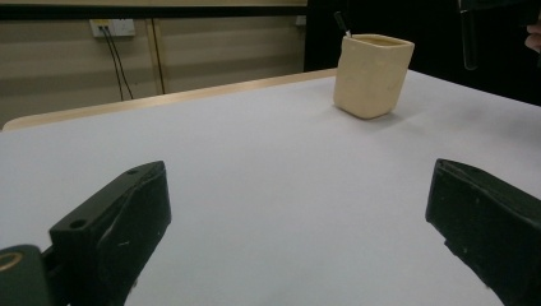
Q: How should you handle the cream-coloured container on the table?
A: Grip its sides gently and keep it upright.
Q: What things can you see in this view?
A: White table, cream cup, dark gripper fingers, wall socket, cables, part of a hand.
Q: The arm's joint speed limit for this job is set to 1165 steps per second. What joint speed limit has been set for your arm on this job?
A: The joint speed limit is 1165 steps per second.
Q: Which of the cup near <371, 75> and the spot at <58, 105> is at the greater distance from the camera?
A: Between the cup near <371, 75> and the spot at <58, 105>, the greater distance from the camera belongs to the spot at <58, 105>.
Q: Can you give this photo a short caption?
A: A robot gripper reaches over a white tabletop towards a cream-coloured cup.
